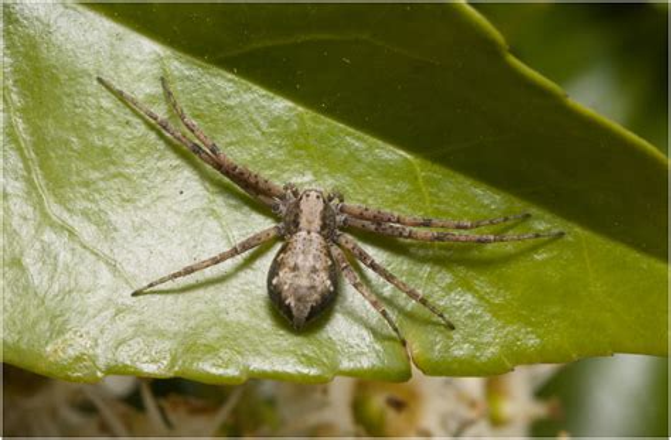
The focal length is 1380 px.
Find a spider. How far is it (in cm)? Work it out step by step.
Position in the image: (314, 234)
Edges: (98, 77), (561, 234)
Span in the image = sqrt((561 - 98)^2 + (234 - 77)^2) = 489 px
Real span ≈ 2.4 cm
Depth = focal length * real span / span in the image = 1380 * 2.4 / 489 = 6.8 cm
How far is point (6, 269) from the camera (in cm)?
6.2
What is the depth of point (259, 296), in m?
0.065
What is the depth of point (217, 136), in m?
0.066
